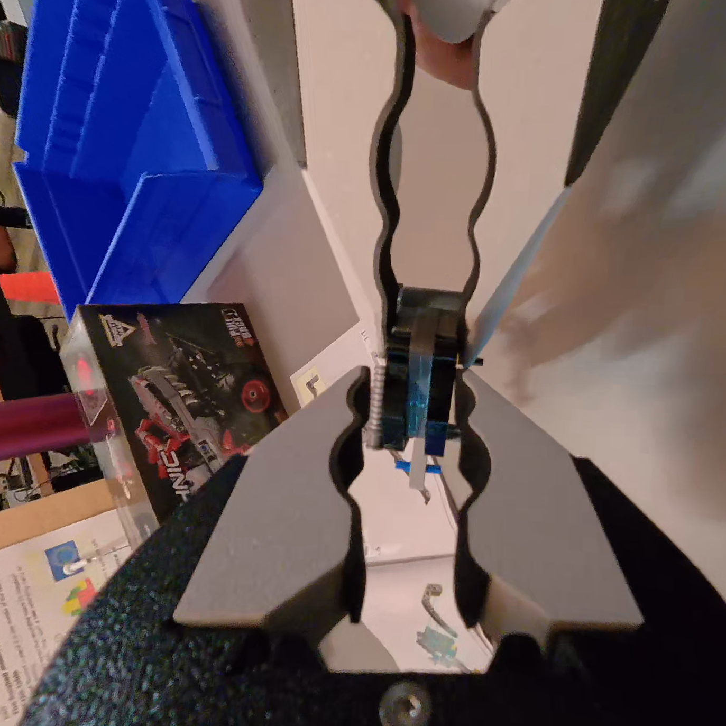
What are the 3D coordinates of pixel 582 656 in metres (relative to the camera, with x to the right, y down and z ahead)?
(0.030, 0.041, 0.051)

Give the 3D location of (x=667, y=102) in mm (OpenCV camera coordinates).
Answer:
(139, -115, 195)

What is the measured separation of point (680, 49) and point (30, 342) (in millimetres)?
2275

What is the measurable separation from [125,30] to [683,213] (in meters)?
0.50

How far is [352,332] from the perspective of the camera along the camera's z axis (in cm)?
35.3

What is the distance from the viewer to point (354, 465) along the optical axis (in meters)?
0.11

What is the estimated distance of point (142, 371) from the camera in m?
0.37

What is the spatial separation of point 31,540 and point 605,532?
1.637 ft

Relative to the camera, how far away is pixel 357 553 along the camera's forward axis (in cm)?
7.0

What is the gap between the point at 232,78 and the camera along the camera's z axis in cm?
42.9

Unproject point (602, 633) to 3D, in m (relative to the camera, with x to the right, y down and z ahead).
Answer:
(0.035, 0.040, 0.053)

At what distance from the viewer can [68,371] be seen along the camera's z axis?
0.42 metres

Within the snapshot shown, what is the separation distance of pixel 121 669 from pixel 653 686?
71 millimetres

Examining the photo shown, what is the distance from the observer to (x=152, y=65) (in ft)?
1.63

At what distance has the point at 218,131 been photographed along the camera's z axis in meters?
0.38

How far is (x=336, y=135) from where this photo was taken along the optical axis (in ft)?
0.40
